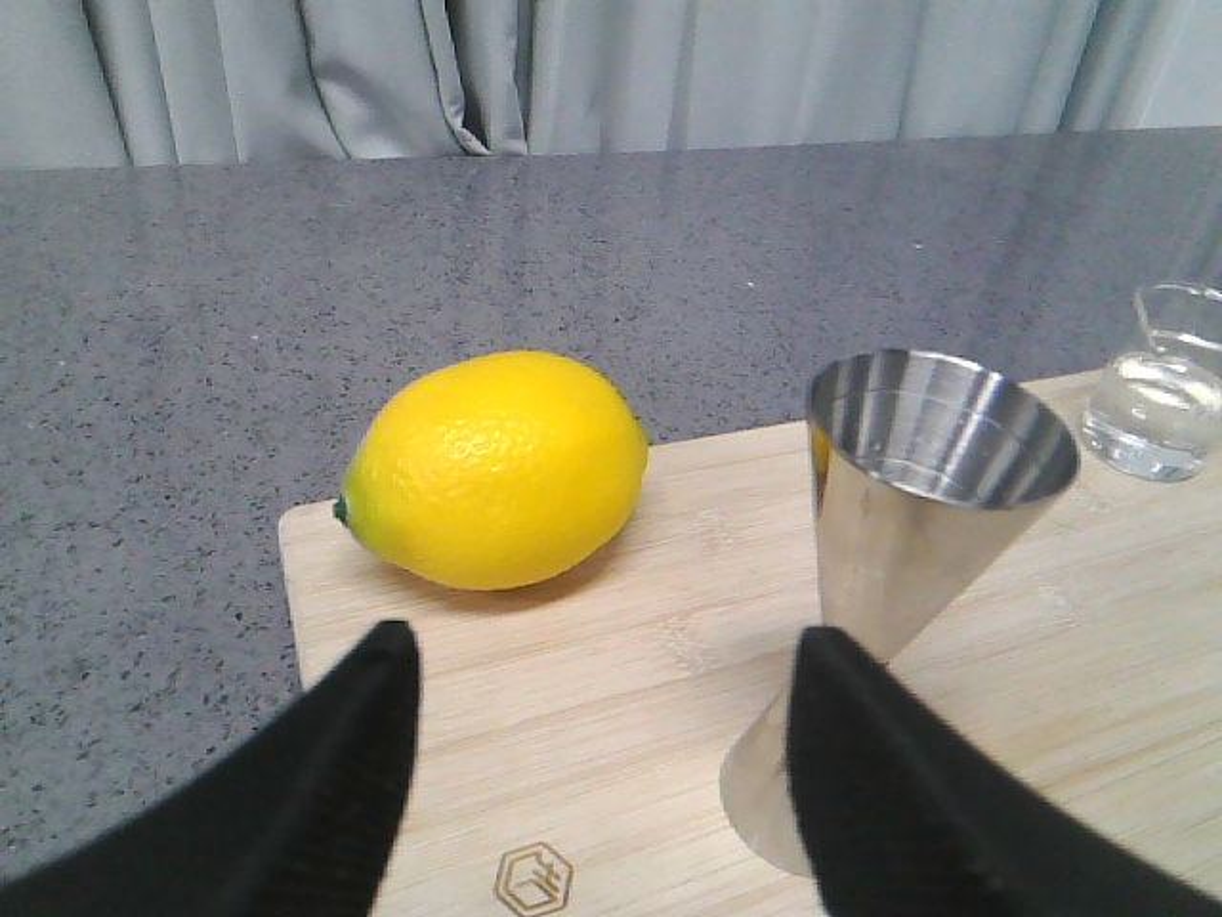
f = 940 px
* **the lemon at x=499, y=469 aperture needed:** 7.4 cm
